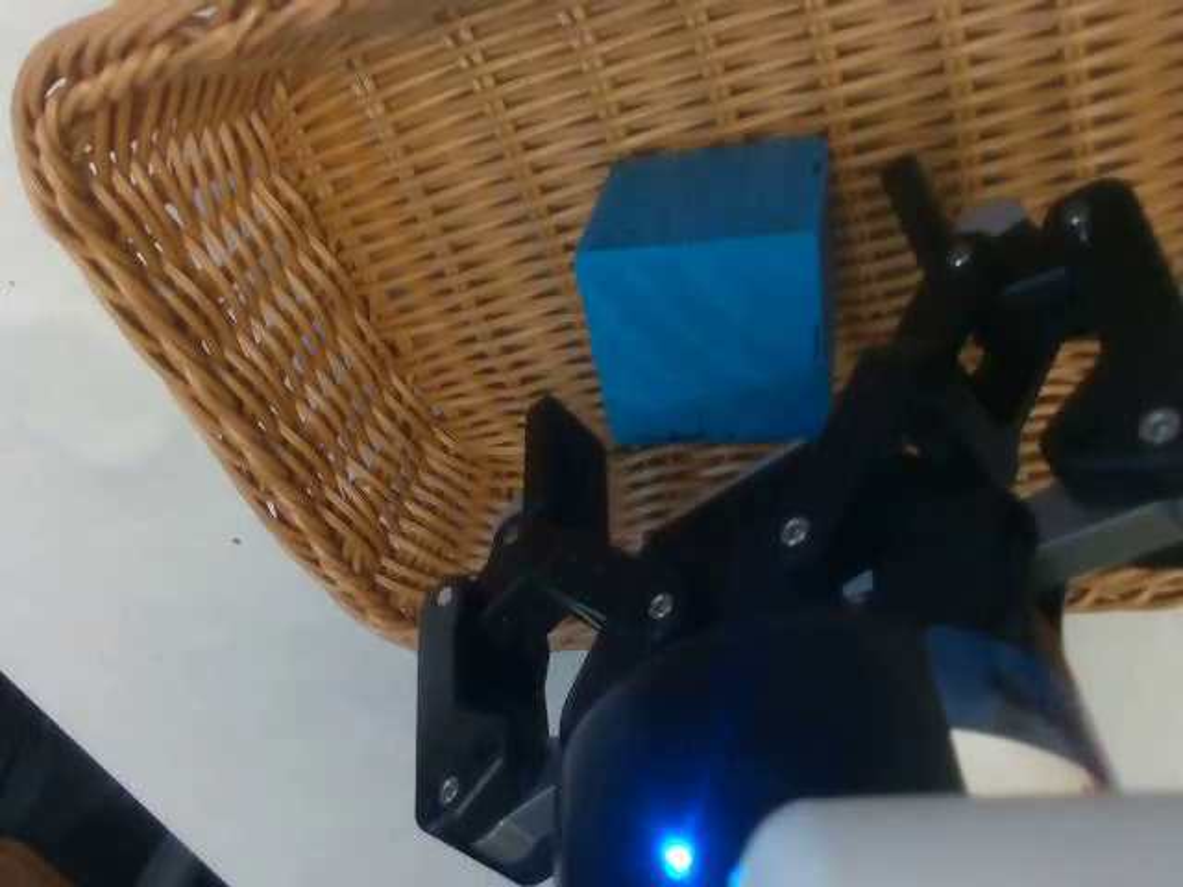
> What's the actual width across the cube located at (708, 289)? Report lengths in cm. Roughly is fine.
Looks like 5 centimeters.
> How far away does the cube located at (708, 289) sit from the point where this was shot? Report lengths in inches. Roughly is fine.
Somewhere near 9 inches.
